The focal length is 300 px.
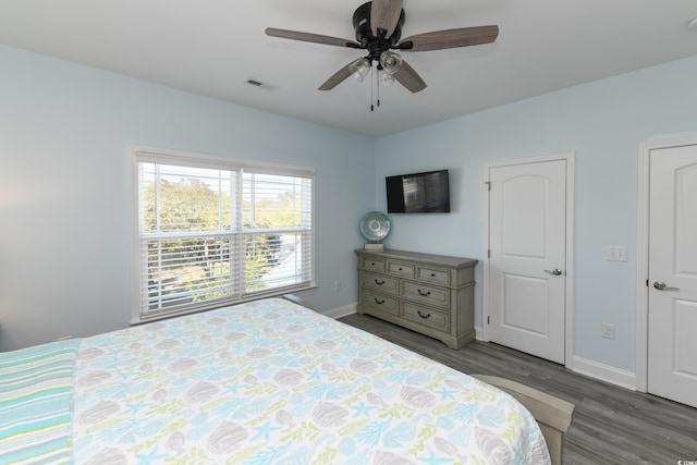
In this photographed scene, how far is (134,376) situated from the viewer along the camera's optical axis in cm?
132

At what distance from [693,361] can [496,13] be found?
9.21 feet

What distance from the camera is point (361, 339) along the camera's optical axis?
1.70 meters

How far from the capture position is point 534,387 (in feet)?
8.20

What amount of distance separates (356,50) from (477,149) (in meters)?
1.91

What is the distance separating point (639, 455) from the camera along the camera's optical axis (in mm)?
1776

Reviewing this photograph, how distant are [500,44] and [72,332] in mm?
3785

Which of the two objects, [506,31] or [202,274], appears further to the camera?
[202,274]

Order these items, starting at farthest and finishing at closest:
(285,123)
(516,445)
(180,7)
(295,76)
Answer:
1. (285,123)
2. (295,76)
3. (180,7)
4. (516,445)

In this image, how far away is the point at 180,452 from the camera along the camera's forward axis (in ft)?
2.93

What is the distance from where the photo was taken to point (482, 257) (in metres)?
3.35

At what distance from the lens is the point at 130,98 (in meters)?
2.52

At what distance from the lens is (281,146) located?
3.47 meters

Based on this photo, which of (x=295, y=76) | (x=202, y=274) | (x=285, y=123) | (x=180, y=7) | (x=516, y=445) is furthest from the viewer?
(x=285, y=123)

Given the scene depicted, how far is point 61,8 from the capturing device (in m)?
1.69

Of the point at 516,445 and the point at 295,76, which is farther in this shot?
the point at 295,76

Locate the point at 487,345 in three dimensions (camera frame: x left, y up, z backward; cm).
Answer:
(-150, -123, -326)

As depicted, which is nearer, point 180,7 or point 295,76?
point 180,7

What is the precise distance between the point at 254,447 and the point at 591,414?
8.05 feet

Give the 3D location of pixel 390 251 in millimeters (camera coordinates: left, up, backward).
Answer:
(-585, -258, -4195)

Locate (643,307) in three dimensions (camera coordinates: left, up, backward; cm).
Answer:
(-236, -60, -241)

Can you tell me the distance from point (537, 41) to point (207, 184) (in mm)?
2912

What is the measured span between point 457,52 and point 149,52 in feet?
7.18
